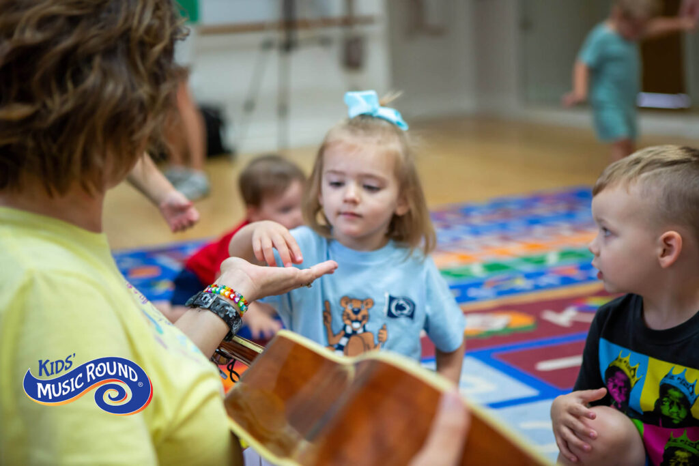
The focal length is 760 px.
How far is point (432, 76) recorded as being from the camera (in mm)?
8594

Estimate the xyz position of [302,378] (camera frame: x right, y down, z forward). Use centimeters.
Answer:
(-5, 15, 78)

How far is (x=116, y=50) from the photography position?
68 centimetres

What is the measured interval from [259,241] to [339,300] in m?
0.32

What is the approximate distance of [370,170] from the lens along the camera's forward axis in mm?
1524

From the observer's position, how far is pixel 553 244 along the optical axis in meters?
3.11

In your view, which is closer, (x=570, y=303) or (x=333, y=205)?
(x=333, y=205)

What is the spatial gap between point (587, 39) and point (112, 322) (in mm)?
7181

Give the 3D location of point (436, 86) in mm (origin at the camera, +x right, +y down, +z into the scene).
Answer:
(995, -1669, 8656)

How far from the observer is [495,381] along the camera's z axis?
1827 mm

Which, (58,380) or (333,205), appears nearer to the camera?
(58,380)

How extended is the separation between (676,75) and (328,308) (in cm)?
584

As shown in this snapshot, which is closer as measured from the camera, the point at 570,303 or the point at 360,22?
the point at 570,303

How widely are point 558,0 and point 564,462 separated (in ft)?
22.7

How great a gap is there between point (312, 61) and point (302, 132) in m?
0.63

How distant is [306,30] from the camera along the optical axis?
659 cm

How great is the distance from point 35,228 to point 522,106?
7745 mm

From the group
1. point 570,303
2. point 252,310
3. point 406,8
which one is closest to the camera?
point 252,310

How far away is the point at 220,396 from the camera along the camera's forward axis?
76 centimetres

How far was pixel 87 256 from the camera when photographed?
0.70m

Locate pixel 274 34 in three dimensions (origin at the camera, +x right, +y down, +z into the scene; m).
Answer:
(-0.64, -1.69, 6.44)

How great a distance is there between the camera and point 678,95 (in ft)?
20.8

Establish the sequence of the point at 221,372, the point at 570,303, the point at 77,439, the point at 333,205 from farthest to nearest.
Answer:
the point at 570,303, the point at 333,205, the point at 221,372, the point at 77,439
